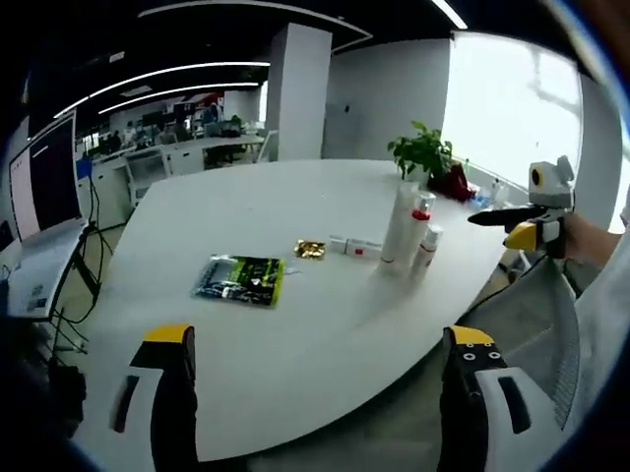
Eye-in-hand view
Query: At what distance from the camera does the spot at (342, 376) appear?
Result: 0.22 m.
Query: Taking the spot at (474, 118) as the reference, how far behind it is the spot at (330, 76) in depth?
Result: 1.57 m.
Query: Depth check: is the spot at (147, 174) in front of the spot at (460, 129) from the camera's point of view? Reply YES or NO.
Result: YES.
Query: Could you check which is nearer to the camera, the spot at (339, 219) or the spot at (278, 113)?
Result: The spot at (339, 219).
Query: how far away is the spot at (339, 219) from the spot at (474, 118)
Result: 2.37 m.
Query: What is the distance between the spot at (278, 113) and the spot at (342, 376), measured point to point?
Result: 3.00 m.
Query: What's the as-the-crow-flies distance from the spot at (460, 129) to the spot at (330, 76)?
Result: 2.70 m.
